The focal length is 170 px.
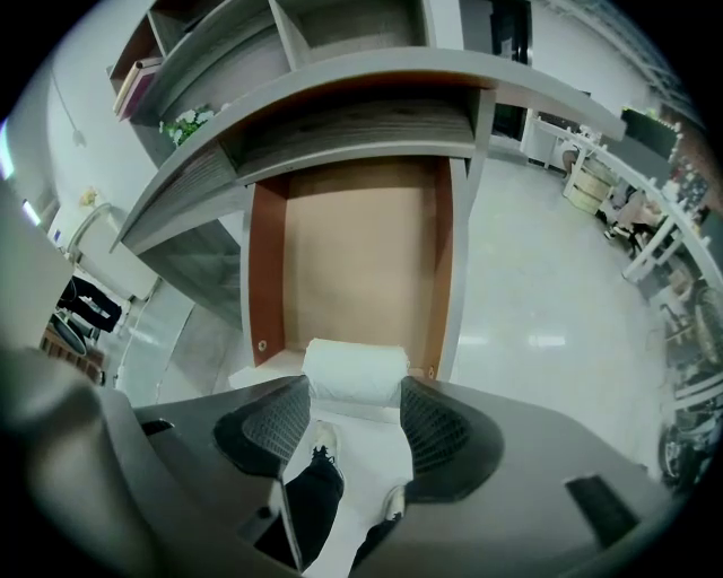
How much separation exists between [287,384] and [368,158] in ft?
0.707

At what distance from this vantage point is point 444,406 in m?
0.057

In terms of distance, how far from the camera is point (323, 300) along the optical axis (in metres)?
0.186

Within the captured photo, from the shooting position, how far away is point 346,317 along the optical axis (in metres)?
0.182

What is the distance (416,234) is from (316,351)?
0.136 meters

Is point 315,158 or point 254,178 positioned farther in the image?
point 254,178

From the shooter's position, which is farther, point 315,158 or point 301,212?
point 301,212

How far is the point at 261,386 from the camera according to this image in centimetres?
7.5

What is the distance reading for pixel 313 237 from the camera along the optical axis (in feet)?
0.593

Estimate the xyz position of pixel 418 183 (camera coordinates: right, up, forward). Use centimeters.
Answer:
(6.0, 11.0, 14.9)

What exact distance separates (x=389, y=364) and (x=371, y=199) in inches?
6.05

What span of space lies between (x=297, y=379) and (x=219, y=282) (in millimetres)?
827

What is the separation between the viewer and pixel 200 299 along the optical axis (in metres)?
0.572

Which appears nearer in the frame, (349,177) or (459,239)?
(459,239)

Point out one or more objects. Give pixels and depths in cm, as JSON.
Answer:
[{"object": "open desk drawer", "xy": [363, 254], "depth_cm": 17.0}, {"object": "white roll", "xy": [353, 371], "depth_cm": 9.7}]

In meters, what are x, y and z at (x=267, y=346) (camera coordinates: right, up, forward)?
(-0.102, -0.059, 0.171)

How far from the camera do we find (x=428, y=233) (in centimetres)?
15.4

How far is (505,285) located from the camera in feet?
1.743
